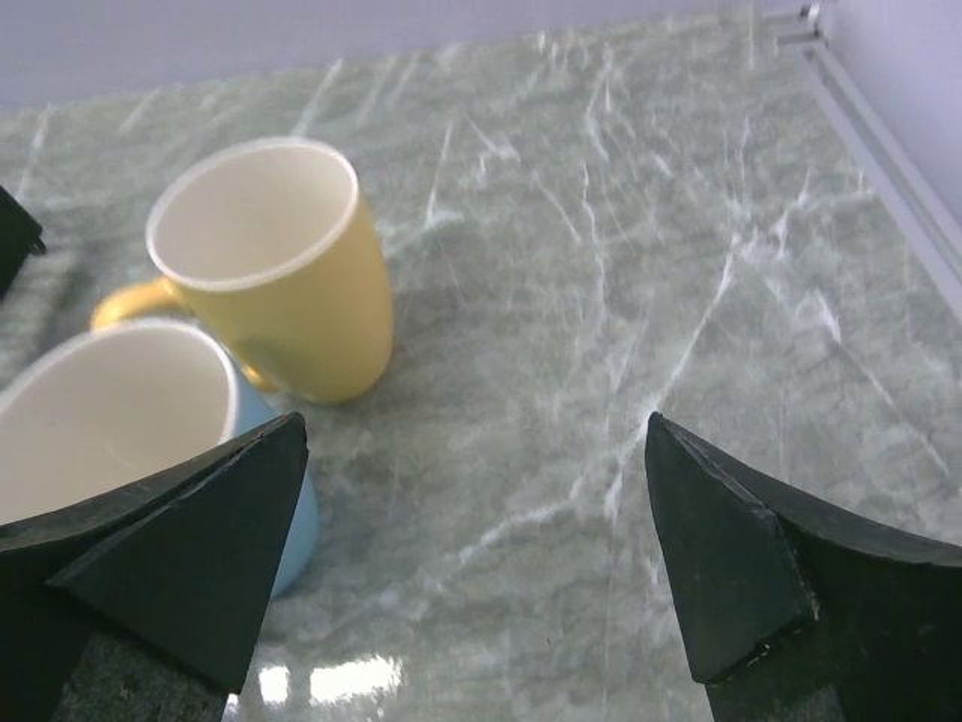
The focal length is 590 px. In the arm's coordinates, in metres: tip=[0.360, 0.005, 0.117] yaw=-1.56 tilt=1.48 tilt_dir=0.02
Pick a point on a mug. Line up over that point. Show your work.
Mug: pixel (125, 402)
Spot straight below the gripper: (514, 557)
Offset right in the picture ~ -0.127 m
Offset up in the picture ~ 0.033 m
Picture right, in the arm's axes = (cos(yaw), sin(yaw)) = (cos(-1.56), sin(-1.56)) = (0.011, -1.000)
Picture up, in the arm's axes = (-sin(yaw), cos(yaw)) = (1.000, 0.011)
Move = offset right * picture right + offset up * picture up = -0.127 * (0.011, -1.000) + 0.033 * (1.000, 0.011) = (0.032, 0.127) m
Target = tip + move = (0.360, 0.005) + (0.032, 0.127) = (0.392, 0.132) m
Length of the move = sqrt(0.032**2 + 0.127**2) = 0.131 m
Lined up before the move (within 0.02 m)? 0.131 >= 0.02, so no
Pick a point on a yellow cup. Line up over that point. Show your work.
Yellow cup: pixel (265, 247)
Spot straight below the gripper: (514, 557)
Offset right in the picture ~ -0.101 m
Offset up in the picture ~ 0.117 m
Picture right, in the arm's axes = (cos(yaw), sin(yaw)) = (cos(-1.56), sin(-1.56)) = (0.011, -1.000)
Picture up, in the arm's axes = (-sin(yaw), cos(yaw)) = (1.000, 0.011)
Move = offset right * picture right + offset up * picture up = -0.101 * (0.011, -1.000) + 0.117 * (1.000, 0.011) = (0.116, 0.102) m
Target = tip + move = (0.360, 0.005) + (0.116, 0.102) = (0.476, 0.107) m
Length of the move = sqrt(0.116**2 + 0.102**2) = 0.154 m
Lined up before the move (within 0.02 m)? 0.154 >= 0.02, so no
